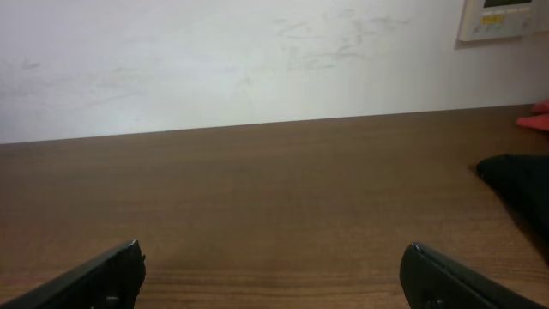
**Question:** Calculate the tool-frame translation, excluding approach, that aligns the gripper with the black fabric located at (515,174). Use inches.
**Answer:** 12.1 inches right, 3.8 inches down

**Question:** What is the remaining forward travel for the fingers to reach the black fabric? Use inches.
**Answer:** About 9.3 inches

